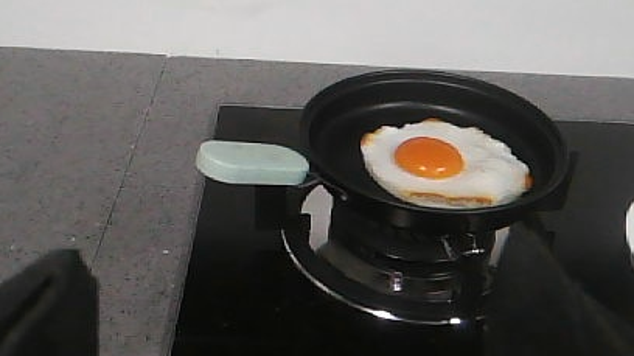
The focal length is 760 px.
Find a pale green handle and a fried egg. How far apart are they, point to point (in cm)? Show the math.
Pale green handle: pixel (226, 162), depth ~ 38.7 cm
Fried egg: pixel (432, 162), depth ~ 46.5 cm
Gap in the image plane ~ 11.8 cm
Depth gap = 46.5 - 38.7 = 7.8 cm
Total distance = sqrt(gap in the image plane**2 + depth gap**2) = sqrt(11.8**2 + 7.8**2) = 14.1 cm
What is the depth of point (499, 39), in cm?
74.5
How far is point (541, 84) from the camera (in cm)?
74.7
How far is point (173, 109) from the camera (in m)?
0.666
